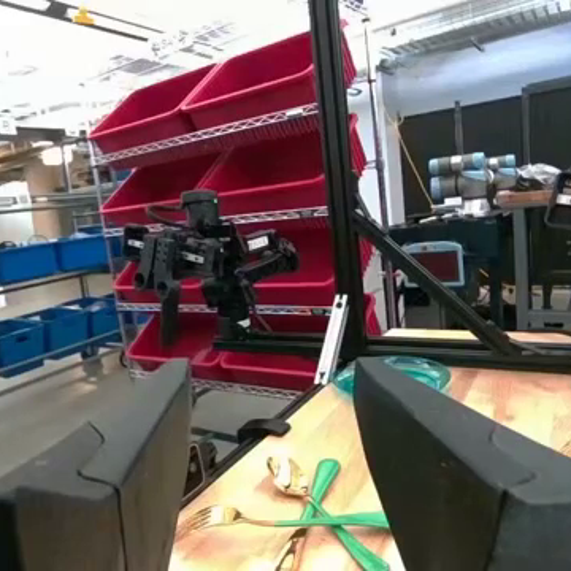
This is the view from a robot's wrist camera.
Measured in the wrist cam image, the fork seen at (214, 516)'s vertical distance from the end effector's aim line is 0.286 m down.
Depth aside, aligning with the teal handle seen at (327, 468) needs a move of 0.088 m to the right and 0.285 m down.
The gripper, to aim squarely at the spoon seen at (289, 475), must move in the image down.
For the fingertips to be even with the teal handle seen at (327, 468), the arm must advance 0.311 m.
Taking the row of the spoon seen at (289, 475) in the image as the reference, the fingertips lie above it.
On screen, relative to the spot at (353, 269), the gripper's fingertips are lower.
